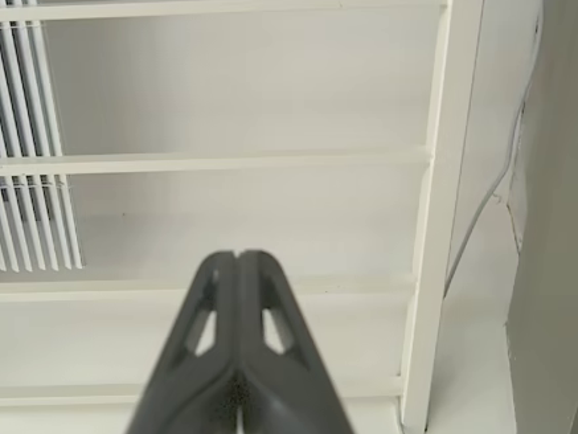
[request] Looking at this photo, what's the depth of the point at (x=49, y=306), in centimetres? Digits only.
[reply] 104.0
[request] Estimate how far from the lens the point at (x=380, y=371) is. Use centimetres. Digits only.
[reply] 102.1
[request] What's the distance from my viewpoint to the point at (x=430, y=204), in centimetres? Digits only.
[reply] 85.4
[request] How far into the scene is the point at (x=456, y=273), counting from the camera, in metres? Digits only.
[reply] 1.101
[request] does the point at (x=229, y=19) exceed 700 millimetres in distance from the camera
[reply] yes
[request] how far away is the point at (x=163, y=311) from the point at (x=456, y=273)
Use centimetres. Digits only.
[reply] 48.6
